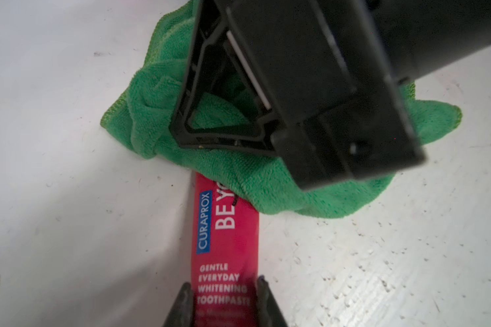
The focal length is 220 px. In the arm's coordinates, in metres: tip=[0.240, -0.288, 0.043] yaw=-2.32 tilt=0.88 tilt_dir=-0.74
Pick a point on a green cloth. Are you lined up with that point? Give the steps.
Green cloth: at (246, 176)
Spot straight below the gripper: (220, 291)
Gap right in the image: about 0.013 m
Gap up in the image: about 0.046 m
Image right, in the arm's axes = (cos(yaw), sin(yaw)) = (cos(-2.32), sin(-2.32)) = (-0.681, -0.732)
Image up, in the arm's axes = (-sin(yaw), cos(yaw)) = (0.732, -0.681)
Move = gap right * image right + gap up * image up = 0.013 * (-0.681, -0.732) + 0.046 * (0.732, -0.681) = (0.025, -0.041) m
New position = tip + move = (0.240, -0.288) + (0.025, -0.041) = (0.265, -0.329) m
Length of the move = sqrt(0.025^2 + (-0.041)^2) = 0.048 m
Lined up (within 0.02 m)? 0.048 >= 0.02, so no
